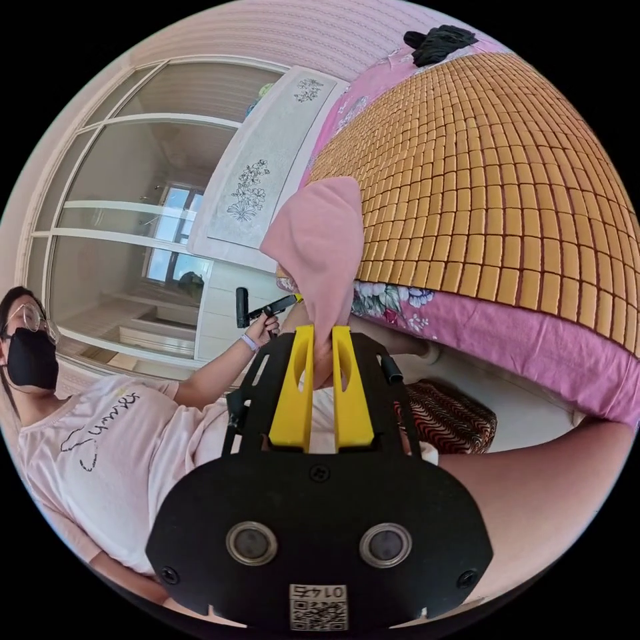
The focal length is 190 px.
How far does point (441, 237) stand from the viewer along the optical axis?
0.581 ft

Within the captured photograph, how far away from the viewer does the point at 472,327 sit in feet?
0.502

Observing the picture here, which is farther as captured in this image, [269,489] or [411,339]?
[411,339]

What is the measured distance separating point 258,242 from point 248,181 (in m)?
0.332

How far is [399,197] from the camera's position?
0.783 ft

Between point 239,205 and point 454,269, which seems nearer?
point 454,269

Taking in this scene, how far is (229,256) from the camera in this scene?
2.695ft

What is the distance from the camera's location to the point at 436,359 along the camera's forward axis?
0.576 m

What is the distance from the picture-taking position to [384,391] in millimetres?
73

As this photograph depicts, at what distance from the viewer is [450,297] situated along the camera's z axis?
0.557ft

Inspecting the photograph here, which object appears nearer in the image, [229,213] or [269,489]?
[269,489]

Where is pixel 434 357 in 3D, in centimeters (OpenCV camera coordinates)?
(41.0, 11.2, 57.3)

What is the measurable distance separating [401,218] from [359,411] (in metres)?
0.279

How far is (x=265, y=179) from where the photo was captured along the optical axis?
0.762 m

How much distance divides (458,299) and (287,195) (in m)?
0.967

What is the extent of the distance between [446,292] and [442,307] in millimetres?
18

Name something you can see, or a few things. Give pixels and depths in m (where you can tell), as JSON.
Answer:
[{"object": "person", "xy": [101, 434]}, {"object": "white headboard", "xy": [267, 174], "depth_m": 0.756}, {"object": "striped cushion", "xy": [453, 417]}, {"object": "pink floral sheet", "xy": [534, 347]}, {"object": "pink long sleeve", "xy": [320, 241]}]

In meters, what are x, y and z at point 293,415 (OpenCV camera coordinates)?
(-0.009, 0.034, 0.066)
